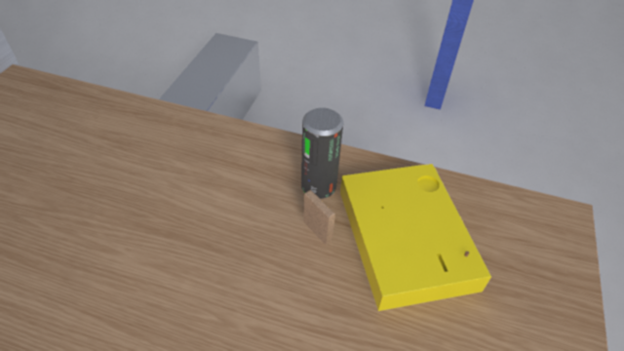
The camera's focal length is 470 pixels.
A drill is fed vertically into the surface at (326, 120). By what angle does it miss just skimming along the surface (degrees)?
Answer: 90
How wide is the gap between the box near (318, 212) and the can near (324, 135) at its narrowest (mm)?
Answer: 34
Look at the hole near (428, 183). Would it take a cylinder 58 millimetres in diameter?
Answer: No.
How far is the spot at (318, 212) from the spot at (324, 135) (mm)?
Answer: 99
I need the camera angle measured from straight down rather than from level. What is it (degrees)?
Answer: 42
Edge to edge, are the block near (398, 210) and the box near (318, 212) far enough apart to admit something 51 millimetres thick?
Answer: No.
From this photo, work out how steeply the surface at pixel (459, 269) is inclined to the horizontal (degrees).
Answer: 0
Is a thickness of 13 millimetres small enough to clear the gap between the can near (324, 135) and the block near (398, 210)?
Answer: No.
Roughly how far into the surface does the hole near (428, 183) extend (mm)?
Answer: 6
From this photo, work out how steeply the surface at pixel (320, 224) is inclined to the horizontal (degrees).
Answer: 90
